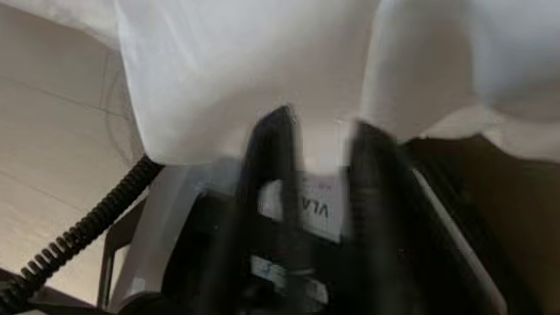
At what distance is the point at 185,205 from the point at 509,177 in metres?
0.399

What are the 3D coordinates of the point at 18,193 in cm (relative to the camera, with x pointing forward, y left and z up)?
(127.0, 53.0, -7.3)

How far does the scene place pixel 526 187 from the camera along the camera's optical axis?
30.65 inches

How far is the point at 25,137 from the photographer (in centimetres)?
123.5

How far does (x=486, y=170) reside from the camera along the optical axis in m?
0.800

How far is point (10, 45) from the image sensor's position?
47.96 inches

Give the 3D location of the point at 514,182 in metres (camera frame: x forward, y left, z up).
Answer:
(0.786, -0.290, -0.030)

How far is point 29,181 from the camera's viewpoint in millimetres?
1246

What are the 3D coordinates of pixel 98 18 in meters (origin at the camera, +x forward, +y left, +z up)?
(0.375, 0.108, 0.083)

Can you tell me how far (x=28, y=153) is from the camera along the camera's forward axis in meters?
1.234

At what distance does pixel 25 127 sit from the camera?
123.1cm

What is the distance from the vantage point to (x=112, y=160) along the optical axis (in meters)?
1.116

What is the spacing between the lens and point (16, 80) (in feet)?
4.020
